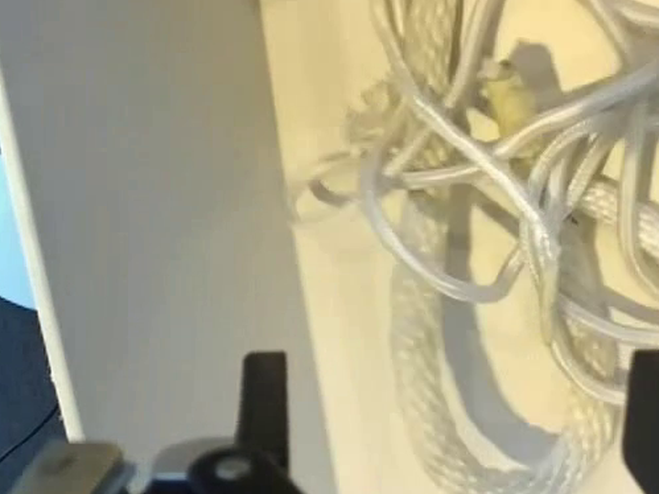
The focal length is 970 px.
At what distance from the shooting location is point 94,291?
0.318 m

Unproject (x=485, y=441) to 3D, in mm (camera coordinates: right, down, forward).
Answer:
(68, 85, 421)

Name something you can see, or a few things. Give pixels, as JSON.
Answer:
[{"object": "thin cords", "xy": [542, 241]}]

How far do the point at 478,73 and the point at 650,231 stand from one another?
0.090m

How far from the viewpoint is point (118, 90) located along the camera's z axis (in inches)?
13.21

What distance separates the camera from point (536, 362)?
401 mm

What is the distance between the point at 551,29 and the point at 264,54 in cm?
12.4

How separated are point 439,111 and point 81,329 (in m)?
0.173

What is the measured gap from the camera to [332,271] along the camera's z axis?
0.438 meters

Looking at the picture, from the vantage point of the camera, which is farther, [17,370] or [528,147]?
[17,370]

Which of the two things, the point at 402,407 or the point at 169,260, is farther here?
the point at 402,407

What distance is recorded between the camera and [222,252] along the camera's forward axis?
39.1 centimetres

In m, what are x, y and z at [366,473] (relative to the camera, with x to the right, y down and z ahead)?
(0.017, 0.107, 0.453)

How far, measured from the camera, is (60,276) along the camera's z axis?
304 millimetres

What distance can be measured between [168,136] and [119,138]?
29 mm

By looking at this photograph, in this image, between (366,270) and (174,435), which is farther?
(366,270)

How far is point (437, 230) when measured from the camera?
1.343 feet

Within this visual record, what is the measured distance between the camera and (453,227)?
1.331 feet
